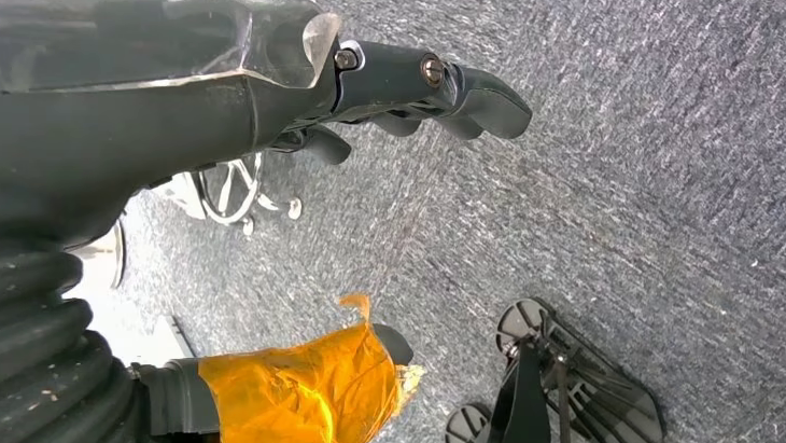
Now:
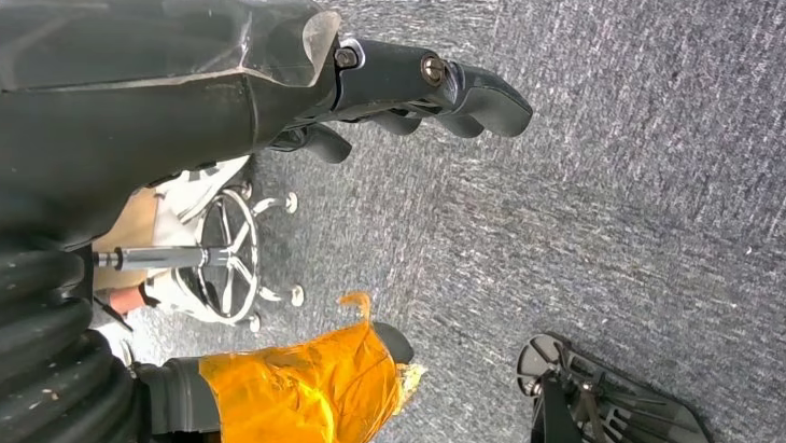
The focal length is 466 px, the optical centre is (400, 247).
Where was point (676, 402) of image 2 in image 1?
[641, 388]
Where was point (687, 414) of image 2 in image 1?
[648, 401]
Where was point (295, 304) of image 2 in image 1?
[291, 216]
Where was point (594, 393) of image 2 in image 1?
[567, 366]
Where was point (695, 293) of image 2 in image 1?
[689, 292]
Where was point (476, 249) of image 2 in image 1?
[483, 201]
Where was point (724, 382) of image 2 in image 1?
[691, 379]
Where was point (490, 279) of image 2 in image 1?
[490, 234]
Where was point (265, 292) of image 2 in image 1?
[263, 199]
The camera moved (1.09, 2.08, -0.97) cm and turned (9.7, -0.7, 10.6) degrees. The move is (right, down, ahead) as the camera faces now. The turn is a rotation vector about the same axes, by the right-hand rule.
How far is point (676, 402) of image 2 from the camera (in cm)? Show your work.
Same point in image 1: (641, 388)
Lens distortion: small
Corrected for the turn = (641, 388) rotated by (-9.7, 0.7, -10.6) degrees = (694, 428)
Shift in y = 428 − 402 = 26 px
Pixels from centre = 428 − 247 = 181 px
Depth = (focal length × move down − pixels from centre × move ahead) ÷ shift = (466 × 2.08 − 181 × (-0.97)) ÷ 26 = (969.28 − (-175.57)) ÷ 26 = 1144.85 ÷ 26 = 44.0 cm
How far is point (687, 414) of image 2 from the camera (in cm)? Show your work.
Same point in image 1: (648, 401)
Lens distortion: small
Corrected for the turn = (648, 401) rotated by (-9.7, 0.7, -10.6) degrees = (706, 441)
Shift in y = 441 − 414 = 27 px
Pixels from centre = 441 − 247 = 194 px
Depth = (focal length × move down − pixels from centre × move ahead) ÷ shift = (466 × 2.08 − 194 × (-0.97)) ÷ 27 = (969.28 − (-188.18)) ÷ 27 = 1157.46 ÷ 27 = 42.9 cm
